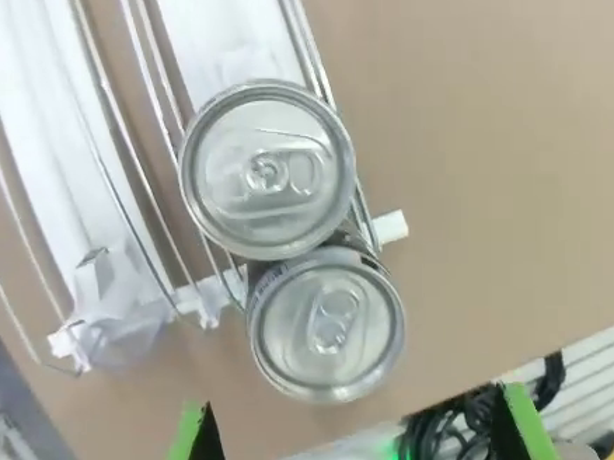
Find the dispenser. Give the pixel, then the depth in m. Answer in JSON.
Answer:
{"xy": [3, 173], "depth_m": 0.280}

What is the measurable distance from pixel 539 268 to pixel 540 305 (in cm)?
2.9

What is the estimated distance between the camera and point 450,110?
0.30 meters

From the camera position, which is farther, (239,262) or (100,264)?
(239,262)

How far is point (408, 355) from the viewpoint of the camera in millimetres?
340

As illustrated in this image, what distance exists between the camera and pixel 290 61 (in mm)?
281

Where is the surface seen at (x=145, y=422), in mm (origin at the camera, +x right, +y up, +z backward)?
(-118, -136, -333)

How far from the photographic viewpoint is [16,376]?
1.27 m

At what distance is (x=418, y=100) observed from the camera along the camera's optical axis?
0.30 meters

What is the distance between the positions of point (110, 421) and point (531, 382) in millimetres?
447

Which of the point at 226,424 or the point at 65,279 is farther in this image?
the point at 226,424

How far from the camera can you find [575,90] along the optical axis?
0.30m

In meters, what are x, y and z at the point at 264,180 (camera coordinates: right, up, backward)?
(-0.013, 0.015, -0.154)

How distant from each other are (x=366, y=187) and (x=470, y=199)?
70 mm

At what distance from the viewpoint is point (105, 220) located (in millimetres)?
292

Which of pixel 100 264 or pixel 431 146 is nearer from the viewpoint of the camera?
pixel 100 264

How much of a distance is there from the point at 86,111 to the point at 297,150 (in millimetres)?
183

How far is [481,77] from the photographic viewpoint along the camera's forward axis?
0.974 ft
